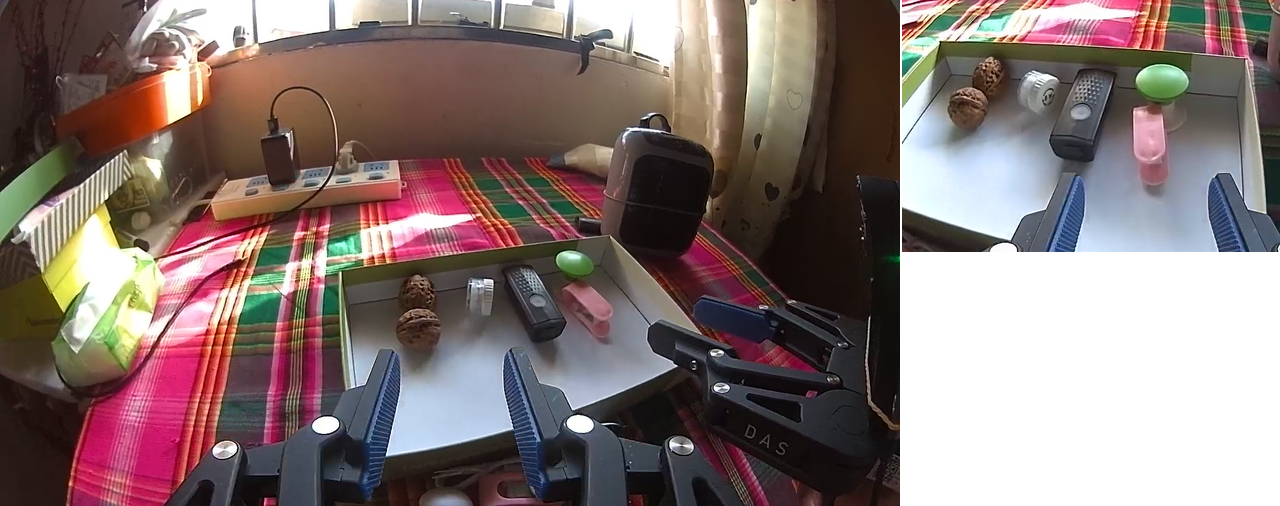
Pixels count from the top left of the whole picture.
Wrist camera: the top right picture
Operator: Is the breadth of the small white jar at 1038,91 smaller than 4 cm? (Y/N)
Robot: Y
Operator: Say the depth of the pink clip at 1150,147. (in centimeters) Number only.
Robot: 19.0
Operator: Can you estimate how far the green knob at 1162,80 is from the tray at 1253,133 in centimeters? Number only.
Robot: 6.4
